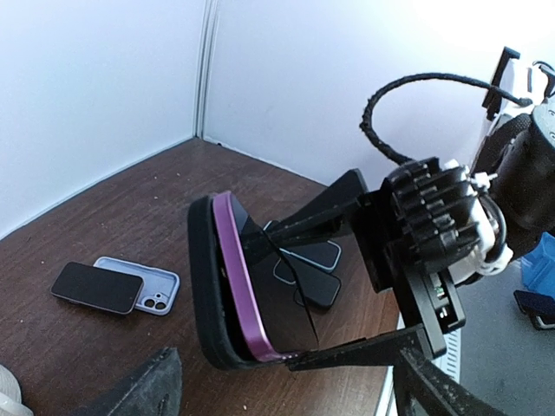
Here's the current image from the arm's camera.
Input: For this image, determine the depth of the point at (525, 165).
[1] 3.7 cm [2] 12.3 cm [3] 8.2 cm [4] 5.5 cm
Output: [2] 12.3 cm
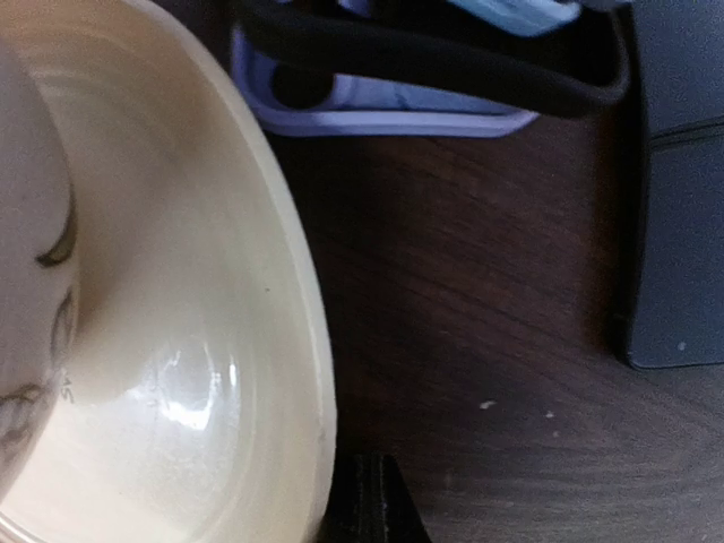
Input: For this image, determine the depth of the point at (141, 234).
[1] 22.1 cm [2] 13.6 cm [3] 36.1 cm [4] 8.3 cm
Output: [4] 8.3 cm
